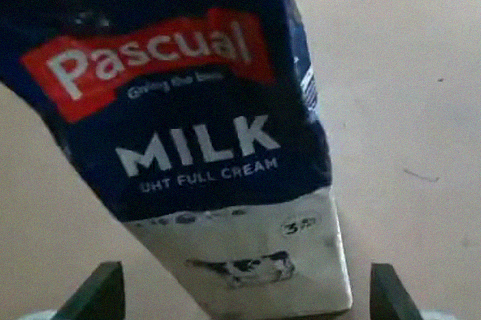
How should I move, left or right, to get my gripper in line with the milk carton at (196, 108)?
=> left
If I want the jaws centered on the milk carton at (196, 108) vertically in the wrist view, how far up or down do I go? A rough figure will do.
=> up 6 centimeters
